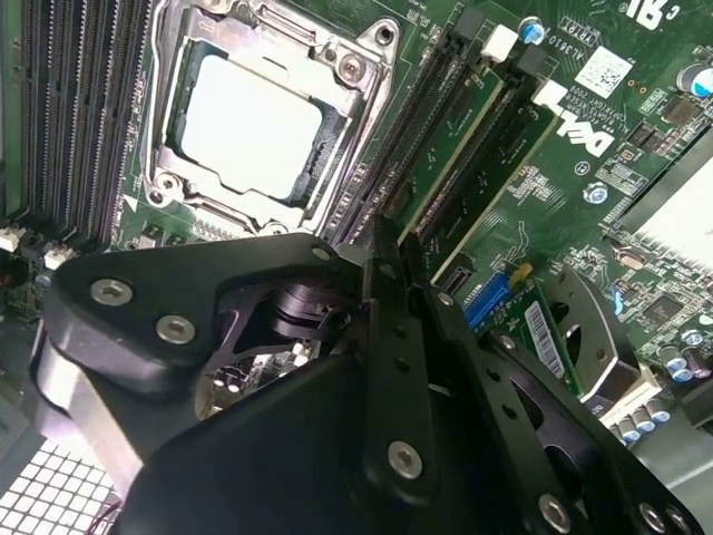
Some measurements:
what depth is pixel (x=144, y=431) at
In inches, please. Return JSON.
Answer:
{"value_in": 2.6}
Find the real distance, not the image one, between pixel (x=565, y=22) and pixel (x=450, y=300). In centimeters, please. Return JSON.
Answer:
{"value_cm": 9.1}
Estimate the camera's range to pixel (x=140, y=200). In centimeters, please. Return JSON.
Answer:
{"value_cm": 18.3}
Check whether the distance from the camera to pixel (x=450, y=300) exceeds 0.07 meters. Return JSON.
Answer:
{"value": true}
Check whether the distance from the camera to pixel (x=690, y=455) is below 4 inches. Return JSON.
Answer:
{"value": false}
